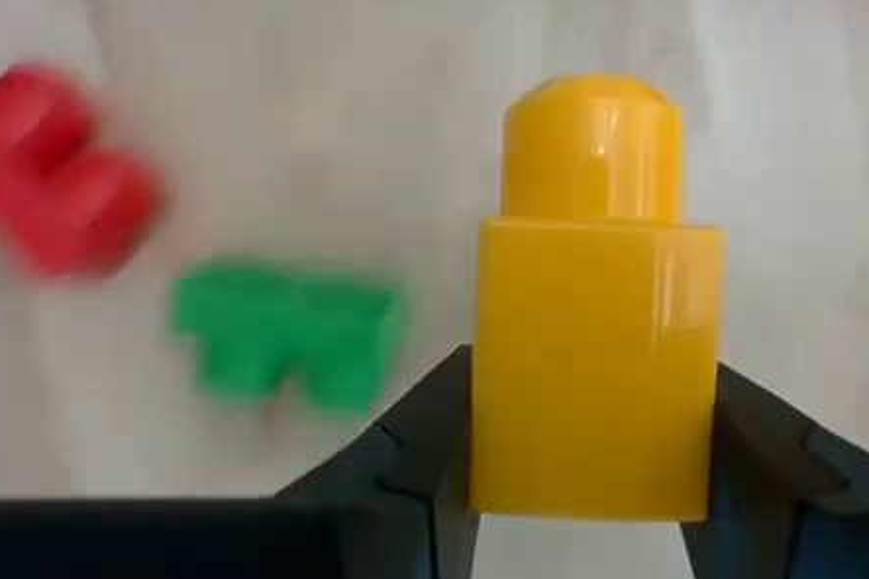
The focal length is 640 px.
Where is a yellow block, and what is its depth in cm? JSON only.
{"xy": [599, 273], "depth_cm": 8.0}
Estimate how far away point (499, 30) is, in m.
0.202
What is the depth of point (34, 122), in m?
0.185
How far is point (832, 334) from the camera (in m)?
0.202
